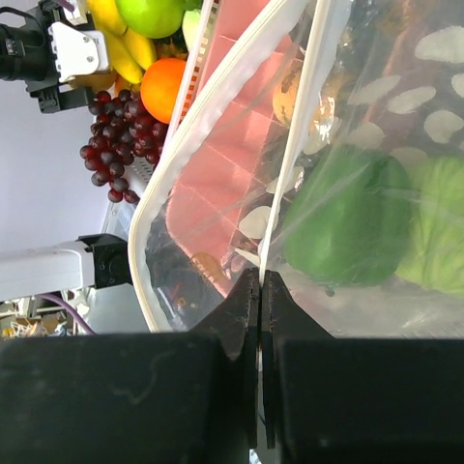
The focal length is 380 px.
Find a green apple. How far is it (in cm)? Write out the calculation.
Position in the image: (154, 18)
Opposite edges: (124, 19), (182, 19)
Size in pixels = 182 - 124 = 58 px
Real size ≈ 6.5 cm
Depth = focal length * real size / size in pixels = 380 * 6.5 / 58 = 42.6 cm
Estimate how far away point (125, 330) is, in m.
0.781
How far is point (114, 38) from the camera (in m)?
0.460
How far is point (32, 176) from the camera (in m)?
0.710
